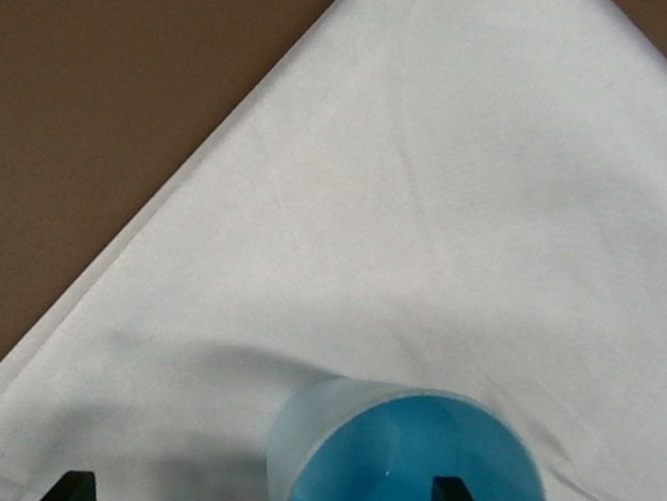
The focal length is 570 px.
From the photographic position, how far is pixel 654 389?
270 millimetres

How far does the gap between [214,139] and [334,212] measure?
0.183 ft

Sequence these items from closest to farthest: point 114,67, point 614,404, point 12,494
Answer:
1. point 12,494
2. point 114,67
3. point 614,404

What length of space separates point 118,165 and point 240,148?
0.154 feet

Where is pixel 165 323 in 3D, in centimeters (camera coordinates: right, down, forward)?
(-6.4, 2.8, 21.2)

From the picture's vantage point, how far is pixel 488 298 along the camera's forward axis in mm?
250

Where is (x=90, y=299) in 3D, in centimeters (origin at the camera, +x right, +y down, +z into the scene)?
(-9.0, 1.8, 20.6)

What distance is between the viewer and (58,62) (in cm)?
21.2

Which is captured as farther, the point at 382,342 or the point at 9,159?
the point at 382,342

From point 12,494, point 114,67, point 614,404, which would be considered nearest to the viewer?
point 12,494

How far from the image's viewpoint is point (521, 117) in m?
0.259

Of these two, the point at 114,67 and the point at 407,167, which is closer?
the point at 114,67

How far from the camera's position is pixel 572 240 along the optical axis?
263 mm

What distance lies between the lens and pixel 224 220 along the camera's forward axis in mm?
221

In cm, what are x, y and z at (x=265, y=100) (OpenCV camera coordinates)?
(-2.7, -5.9, 22.8)

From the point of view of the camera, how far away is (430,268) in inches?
9.60

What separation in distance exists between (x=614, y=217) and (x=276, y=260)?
0.521 feet

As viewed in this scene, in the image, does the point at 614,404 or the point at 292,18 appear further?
the point at 614,404

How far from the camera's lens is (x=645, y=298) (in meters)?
0.272

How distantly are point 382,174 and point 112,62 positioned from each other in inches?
4.49

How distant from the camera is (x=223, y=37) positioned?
0.229m

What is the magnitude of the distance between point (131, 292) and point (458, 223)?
0.451 ft

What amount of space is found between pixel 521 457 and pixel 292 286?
10.3cm
